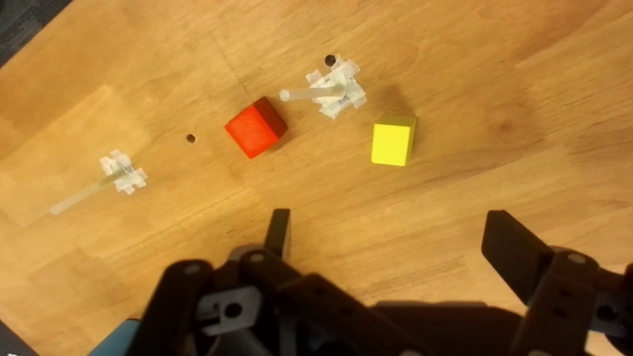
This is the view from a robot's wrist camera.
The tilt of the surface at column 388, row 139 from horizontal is 10°.
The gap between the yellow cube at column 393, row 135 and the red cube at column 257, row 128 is 8 cm.
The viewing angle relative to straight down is 30°.
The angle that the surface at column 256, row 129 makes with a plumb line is 90°.
